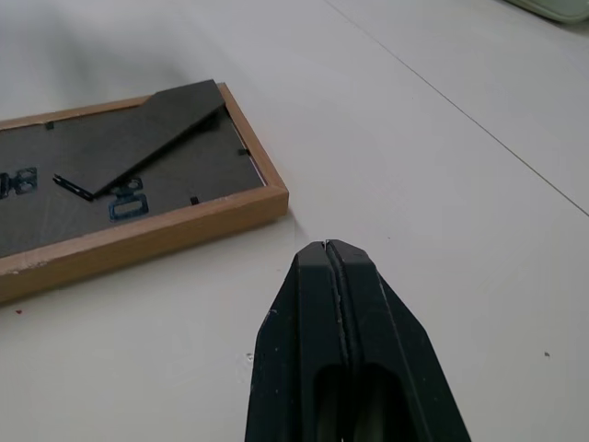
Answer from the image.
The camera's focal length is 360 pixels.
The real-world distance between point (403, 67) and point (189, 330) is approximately 11.5 inches.
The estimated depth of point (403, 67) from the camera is 13.0 inches.
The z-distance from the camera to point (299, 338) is 2.4 inches.
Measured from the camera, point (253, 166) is 8.4 inches away.
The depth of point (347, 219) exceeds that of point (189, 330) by 1.9 inches.
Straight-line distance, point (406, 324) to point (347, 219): 6.1 inches.
